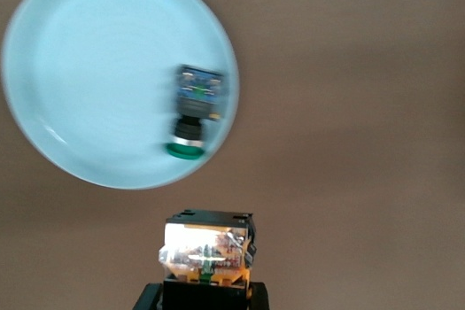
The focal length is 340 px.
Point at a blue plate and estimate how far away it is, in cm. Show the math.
Location: (98, 39)
Opposite edges: (2, 75), (237, 75)
Apparent size = 237 - 2 = 235 px
Actual size: about 18.9 cm
Depth = focal length * actual size / apparent size = 340 * 18.9 / 235 = 27.3 cm
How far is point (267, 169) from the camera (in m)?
0.356
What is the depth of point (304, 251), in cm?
40.9
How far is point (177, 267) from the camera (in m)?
0.139
